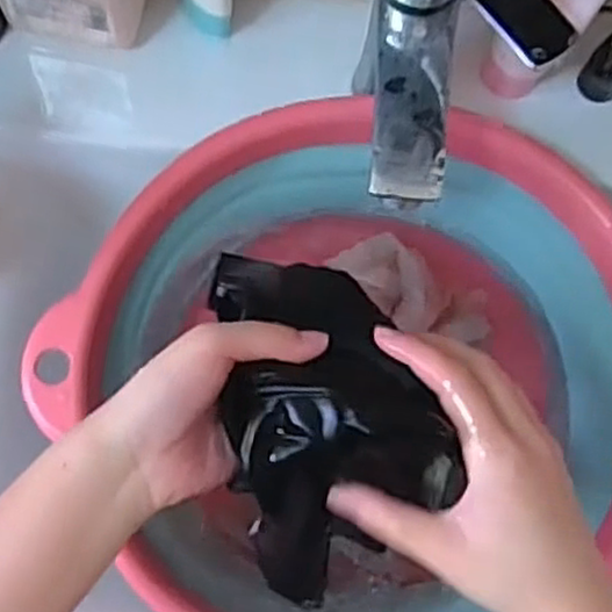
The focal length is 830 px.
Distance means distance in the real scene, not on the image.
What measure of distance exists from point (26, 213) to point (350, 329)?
0.290 m

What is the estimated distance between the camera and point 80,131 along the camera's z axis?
0.598m

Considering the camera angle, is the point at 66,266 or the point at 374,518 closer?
the point at 374,518

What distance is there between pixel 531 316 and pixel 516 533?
26.1 cm

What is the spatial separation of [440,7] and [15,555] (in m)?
0.351

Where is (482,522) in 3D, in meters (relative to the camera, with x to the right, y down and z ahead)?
(0.076, 0.093, 0.357)

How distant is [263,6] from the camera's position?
574 mm

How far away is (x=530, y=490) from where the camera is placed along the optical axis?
0.351 meters

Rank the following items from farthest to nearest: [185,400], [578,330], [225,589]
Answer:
1. [578,330]
2. [225,589]
3. [185,400]

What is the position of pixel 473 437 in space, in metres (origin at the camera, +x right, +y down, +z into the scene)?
(0.071, 0.056, 0.357)

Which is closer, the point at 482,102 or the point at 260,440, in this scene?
the point at 260,440

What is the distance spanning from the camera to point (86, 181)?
0.607 m

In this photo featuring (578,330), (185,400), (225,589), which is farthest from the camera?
(578,330)

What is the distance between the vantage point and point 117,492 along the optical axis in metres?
0.337

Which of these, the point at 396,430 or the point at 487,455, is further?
the point at 396,430

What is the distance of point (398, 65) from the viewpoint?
0.454 m

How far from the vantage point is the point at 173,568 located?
0.489 meters

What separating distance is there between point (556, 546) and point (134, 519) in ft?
0.589

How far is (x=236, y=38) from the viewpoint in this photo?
58.8cm

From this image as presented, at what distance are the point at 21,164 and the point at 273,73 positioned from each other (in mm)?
188

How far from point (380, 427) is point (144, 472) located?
0.394 ft

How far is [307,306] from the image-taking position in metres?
0.405

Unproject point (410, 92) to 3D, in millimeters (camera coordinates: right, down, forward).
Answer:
(54, -111, 449)
